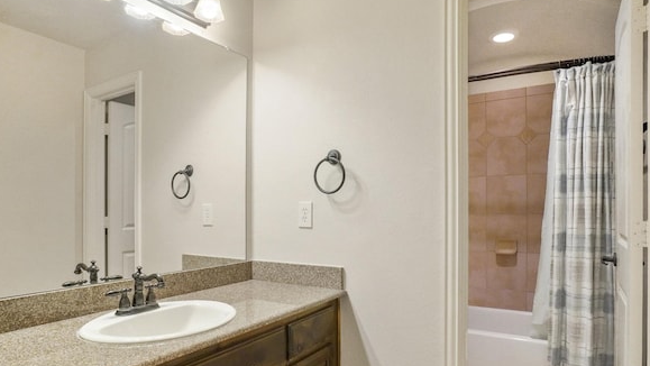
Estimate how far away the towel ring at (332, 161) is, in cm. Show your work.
Opposite edges: (330, 149), (330, 195)
Actual span ≈ 21.3 cm
Apparent span = 195 - 149 = 46 px
Focal length ≈ 390 px
Distance = focal length * actual span / apparent span = 390 * 21.3 / 46 = 180.6 cm
